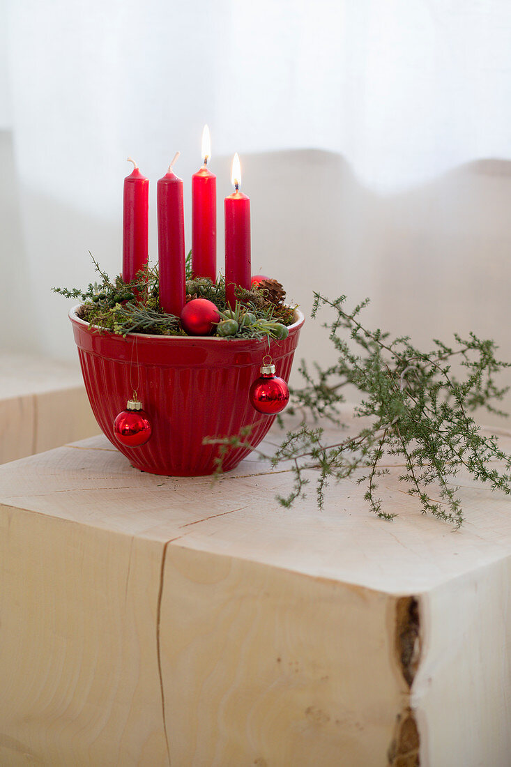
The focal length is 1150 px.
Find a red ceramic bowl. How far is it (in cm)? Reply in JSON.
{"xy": [180, 392], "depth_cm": 96.9}
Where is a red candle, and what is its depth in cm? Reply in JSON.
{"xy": [170, 242], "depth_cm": 97.2}
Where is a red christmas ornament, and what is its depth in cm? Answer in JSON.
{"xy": [268, 391], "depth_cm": 96.1}
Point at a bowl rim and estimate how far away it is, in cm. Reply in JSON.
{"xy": [178, 338], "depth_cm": 94.9}
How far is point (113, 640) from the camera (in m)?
0.916
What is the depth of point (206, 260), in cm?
105.6
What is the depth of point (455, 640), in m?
0.858
